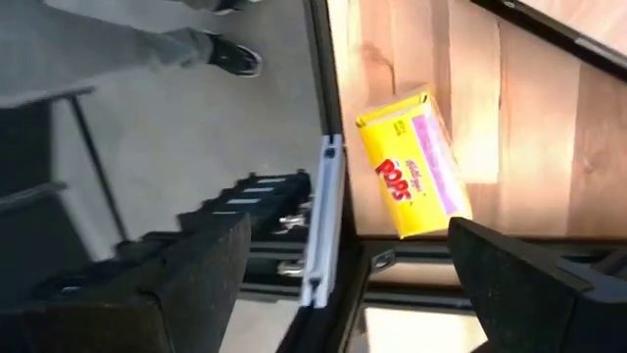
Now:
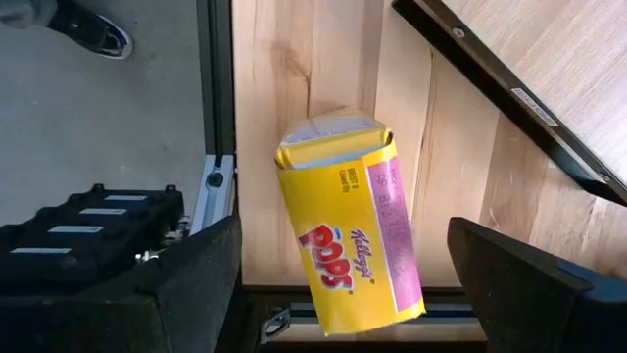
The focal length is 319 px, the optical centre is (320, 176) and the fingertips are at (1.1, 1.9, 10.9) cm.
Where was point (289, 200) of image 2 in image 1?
[367, 146]
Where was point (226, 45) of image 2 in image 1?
[329, 53]
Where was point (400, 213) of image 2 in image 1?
[436, 146]
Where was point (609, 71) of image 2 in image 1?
out of view
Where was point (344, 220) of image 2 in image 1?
[400, 154]
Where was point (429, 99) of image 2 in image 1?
[501, 63]
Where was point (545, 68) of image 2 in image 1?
[608, 10]
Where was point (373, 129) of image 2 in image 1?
[415, 94]
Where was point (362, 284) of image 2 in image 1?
[418, 196]
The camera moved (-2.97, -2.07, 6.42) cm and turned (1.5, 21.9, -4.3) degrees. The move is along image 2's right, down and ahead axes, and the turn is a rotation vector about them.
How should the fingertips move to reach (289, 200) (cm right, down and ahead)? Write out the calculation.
In image 1: (367, 146)
Lens distortion: small
With the camera's turn undone = (367, 146) rotated by (-1.5, -21.9, 4.3) degrees = (245, 153)
Shift in y = 153 - 200 = -47 px
Pixels from centre = 153 - 176 = -23 px
Depth = (focal length × move down - pixels from centre × move ahead) / shift = (319 × (-2.07) - (-23) × 6.42) / (-47) = (-660.33 - (-147.66)) / (-47) = -512.67 / (-47) = 10.9 cm
Right of the camera = (x - centre x) × depth / focal length = (289 - 320) × 10.9 / 319 = -1.1 cm
Down from the camera = (y - centre y) × depth / focal length = (200 - 176) × 10.9 / 319 = 0.8 cm
From the fingertips = (right, down, depth) - fingertips = (-1.1, 0.8, 10.9) - (1.1, 1.9, 10.9) = (-2.2, -1.1, 0.0) cm
If I closed now, would that point be between the fingertips? maybe
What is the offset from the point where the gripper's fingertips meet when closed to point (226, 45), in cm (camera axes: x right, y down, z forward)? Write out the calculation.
In image 1: (329, 53)
Lens distortion: small
With the camera's turn undone = (329, 53) rotated by (-1.5, -21.9, 4.3) degrees = (213, 52)
Shift in x = 213 - 226 = -13 px
Pixels from centre = 213 - 320 = -107 px
Depth = (focal length × move right - pixels from centre × move ahead) / shift = (319 × (-2.97) - (-107) × 6.42) / (-13) = (-947.43 - (-686.94)) / (-13) = -260.49 / (-13) = 20.0 cm
Right of the camera = (x - centre x) × depth / focal length = (226 - 320) × 20.0 / 319 = -5.9 cm
Down from the camera = (y - centre y) × depth / focal length = (45 - 176) × 20.0 / 319 = -8.2 cm
From the fingertips = (right, down, depth) - fingertips = (-5.9, -8.2, 20.0) - (1.1, 1.9, 10.9) = (-7.0, -10.1, 9.1) cm
If I closed now, would that point be between the fingertips? no
